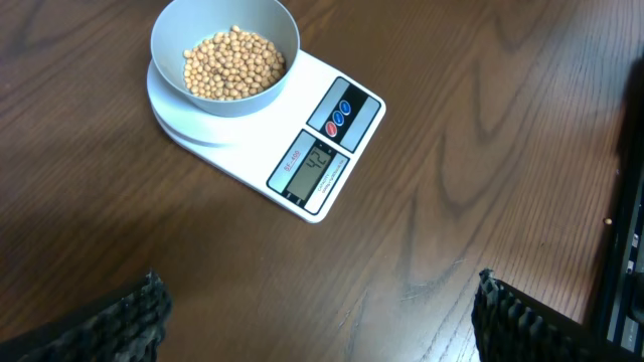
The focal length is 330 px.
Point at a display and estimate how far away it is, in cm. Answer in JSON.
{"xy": [314, 166], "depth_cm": 31.2}
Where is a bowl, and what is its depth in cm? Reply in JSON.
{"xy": [193, 19], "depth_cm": 29.5}
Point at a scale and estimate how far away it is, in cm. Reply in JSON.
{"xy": [289, 147], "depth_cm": 31.1}
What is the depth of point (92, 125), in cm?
32.0
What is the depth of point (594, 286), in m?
0.324
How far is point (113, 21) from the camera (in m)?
0.361
